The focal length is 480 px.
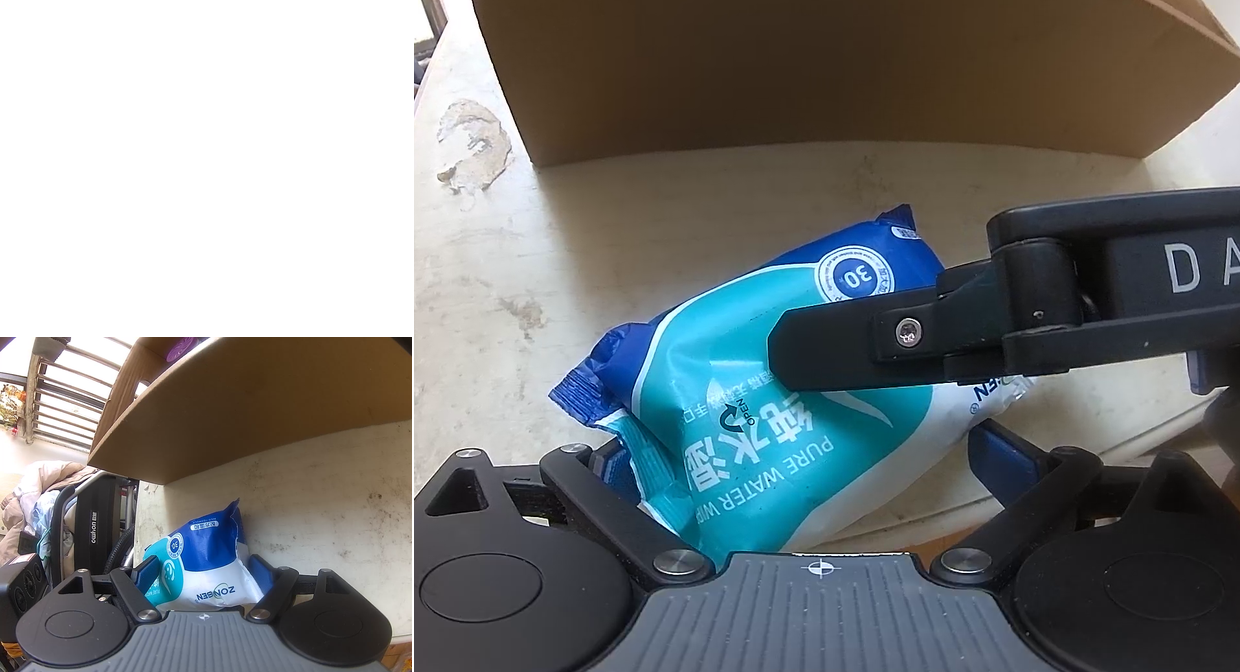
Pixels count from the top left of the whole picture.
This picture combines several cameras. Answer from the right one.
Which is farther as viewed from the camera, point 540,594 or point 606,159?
point 606,159

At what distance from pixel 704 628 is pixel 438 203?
11.45 inches

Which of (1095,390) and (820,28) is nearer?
(820,28)

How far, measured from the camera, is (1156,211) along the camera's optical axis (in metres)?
0.061

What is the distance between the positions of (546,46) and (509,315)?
0.433 feet

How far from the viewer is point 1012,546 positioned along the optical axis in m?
0.066

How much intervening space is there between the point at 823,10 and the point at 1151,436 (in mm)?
329

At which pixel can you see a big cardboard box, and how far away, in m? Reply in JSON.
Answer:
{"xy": [821, 43], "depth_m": 0.186}

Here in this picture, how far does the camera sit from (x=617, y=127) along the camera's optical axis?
8.54 inches

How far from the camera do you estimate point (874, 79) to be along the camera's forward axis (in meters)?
0.216

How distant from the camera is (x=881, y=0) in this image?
161 mm

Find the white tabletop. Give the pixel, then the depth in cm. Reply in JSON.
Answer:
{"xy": [466, 283], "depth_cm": 20.5}

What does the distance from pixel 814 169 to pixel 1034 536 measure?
0.240 m

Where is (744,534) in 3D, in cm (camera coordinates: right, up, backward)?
(-2.3, -5.6, -12.8)

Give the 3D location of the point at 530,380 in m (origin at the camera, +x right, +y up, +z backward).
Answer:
(-0.144, -0.023, -0.203)

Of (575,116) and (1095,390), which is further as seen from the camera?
(1095,390)

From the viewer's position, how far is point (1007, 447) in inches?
4.39

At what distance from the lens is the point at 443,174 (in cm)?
21.4

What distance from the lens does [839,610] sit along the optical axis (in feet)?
0.179
